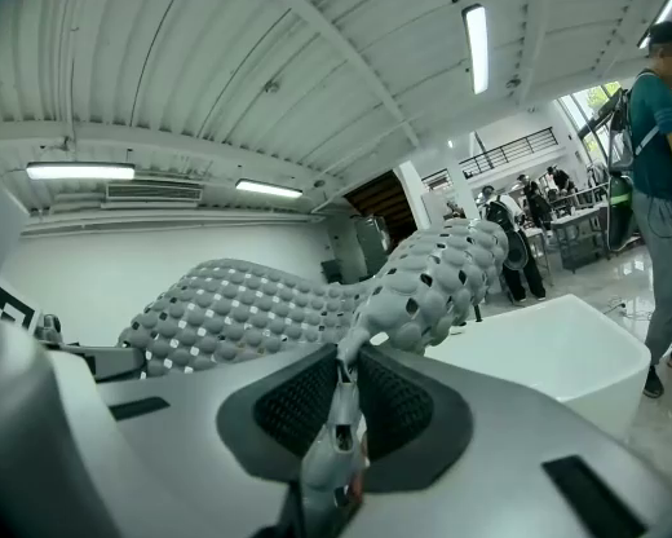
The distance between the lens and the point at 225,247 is 3.4 meters.
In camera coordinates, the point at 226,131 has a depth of 1.7 meters.
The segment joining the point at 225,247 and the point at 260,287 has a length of 3.6 meters.
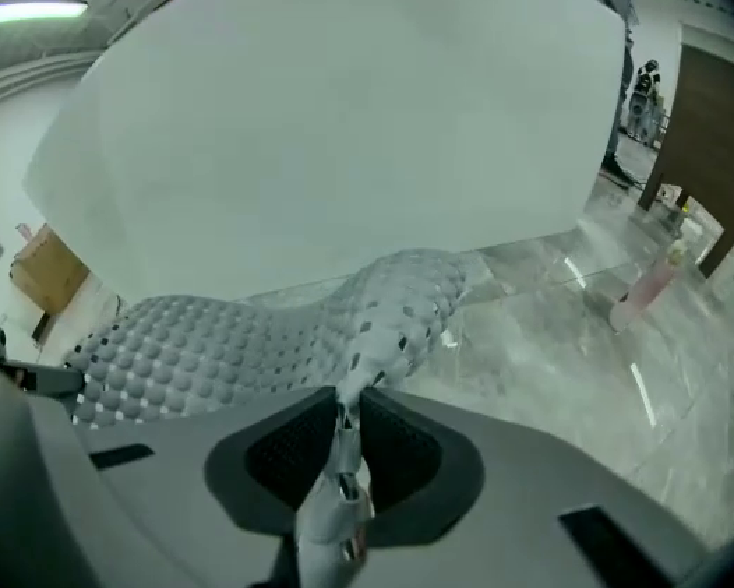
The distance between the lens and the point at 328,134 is 0.3 meters.
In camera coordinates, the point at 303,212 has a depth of 0.4 meters.
